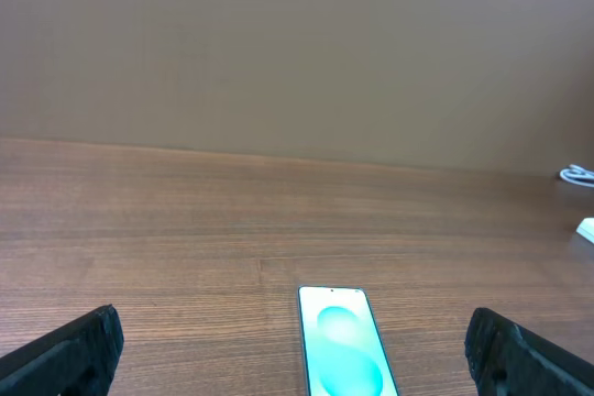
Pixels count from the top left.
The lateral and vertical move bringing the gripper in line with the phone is 39 mm right and 177 mm down.
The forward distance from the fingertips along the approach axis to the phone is 128 mm.
